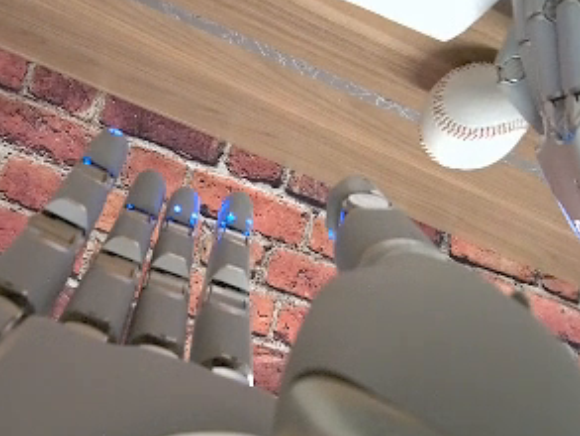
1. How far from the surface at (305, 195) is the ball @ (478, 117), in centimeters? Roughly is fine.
38 centimeters
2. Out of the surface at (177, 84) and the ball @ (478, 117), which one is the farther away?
the surface at (177, 84)
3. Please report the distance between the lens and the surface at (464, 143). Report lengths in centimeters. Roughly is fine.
35 centimeters
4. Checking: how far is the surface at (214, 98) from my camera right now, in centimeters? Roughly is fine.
53 centimeters
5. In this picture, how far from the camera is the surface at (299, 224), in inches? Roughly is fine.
27 inches
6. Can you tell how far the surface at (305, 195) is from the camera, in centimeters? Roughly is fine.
70 centimeters
